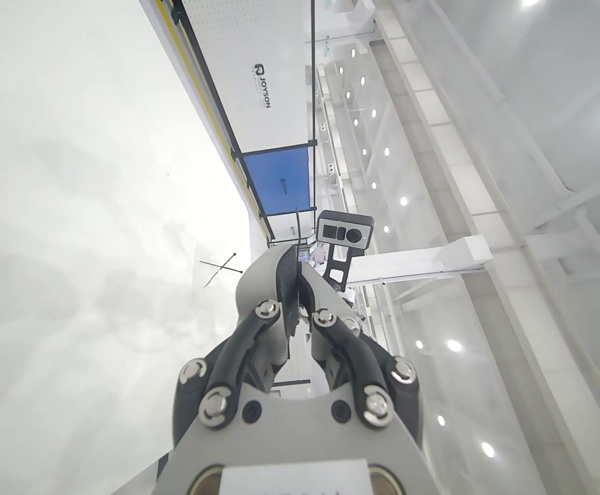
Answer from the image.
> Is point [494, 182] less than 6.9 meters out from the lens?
yes
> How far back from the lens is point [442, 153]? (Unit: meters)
about 3.473 meters
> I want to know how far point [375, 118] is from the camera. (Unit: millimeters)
about 4794 millimeters
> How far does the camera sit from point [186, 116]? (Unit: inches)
about 15.6 inches
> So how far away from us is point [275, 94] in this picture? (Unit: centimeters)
about 209.6 centimeters
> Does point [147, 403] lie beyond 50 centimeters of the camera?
no
